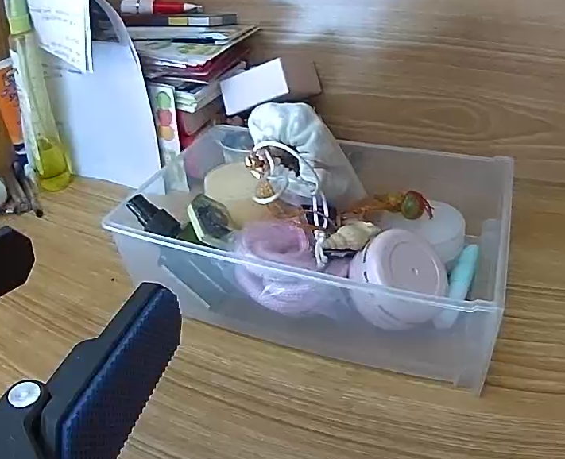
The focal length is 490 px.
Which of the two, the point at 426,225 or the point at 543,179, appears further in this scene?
the point at 543,179

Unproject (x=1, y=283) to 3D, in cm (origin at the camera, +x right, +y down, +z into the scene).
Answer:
(-8.4, 1.9, 12.9)

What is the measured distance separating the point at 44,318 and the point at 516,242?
0.386m

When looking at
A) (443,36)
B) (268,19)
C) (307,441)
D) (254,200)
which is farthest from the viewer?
(268,19)

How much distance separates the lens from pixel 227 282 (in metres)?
0.298

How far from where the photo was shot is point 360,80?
0.464 m

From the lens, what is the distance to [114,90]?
0.440 metres

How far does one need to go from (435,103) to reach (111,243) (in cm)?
33.0

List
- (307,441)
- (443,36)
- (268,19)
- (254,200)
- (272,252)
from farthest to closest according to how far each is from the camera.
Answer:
1. (268,19)
2. (443,36)
3. (254,200)
4. (272,252)
5. (307,441)

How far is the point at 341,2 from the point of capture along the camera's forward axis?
427mm

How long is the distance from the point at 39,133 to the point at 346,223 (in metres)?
0.346

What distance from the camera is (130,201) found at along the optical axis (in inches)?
13.30

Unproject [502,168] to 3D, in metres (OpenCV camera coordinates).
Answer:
(0.162, -0.043, 0.336)

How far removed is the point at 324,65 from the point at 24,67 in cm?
31.0

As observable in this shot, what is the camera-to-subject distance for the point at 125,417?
0.087 m

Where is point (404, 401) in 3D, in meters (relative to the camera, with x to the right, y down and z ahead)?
(0.067, 0.104, 0.275)

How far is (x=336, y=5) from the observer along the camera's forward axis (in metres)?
0.431

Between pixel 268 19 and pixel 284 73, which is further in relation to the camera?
pixel 268 19

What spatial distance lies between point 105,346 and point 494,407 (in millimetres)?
244

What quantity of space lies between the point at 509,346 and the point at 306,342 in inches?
5.21

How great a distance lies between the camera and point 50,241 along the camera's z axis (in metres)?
0.433

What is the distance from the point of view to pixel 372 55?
44.4cm

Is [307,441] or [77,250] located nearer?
[307,441]
